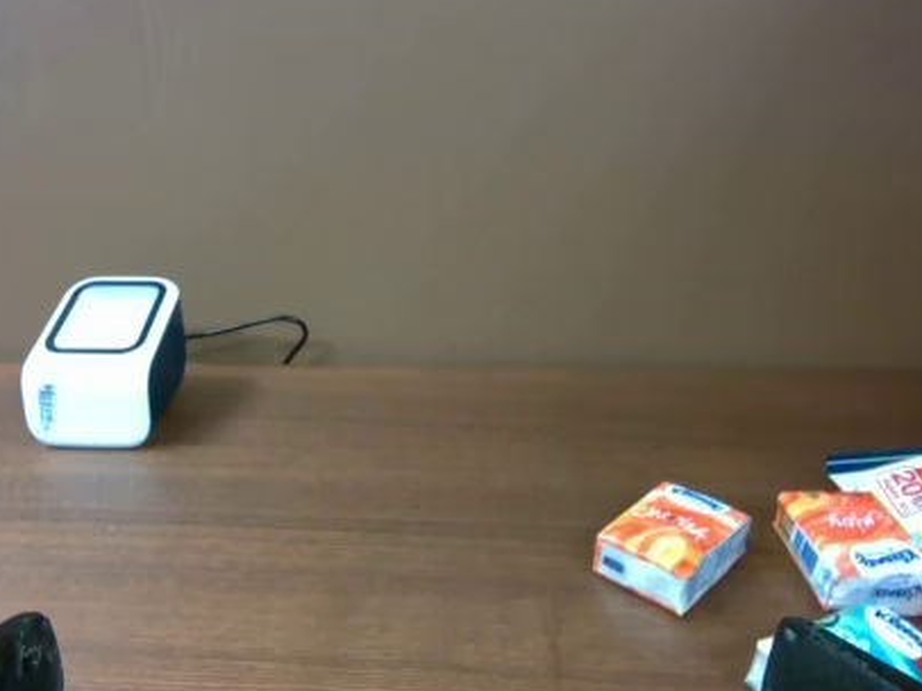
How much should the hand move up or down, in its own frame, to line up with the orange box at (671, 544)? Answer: Down 156 millimetres.
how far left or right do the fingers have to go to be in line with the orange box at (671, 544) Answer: Right 127 millimetres.
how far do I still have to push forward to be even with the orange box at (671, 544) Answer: 230 millimetres.
